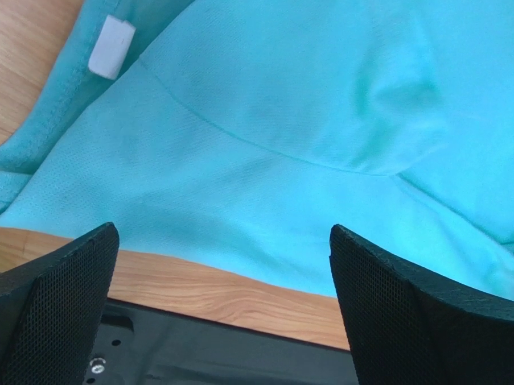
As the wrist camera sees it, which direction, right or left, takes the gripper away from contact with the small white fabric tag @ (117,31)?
Right

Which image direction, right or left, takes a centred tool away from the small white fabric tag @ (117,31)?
Right

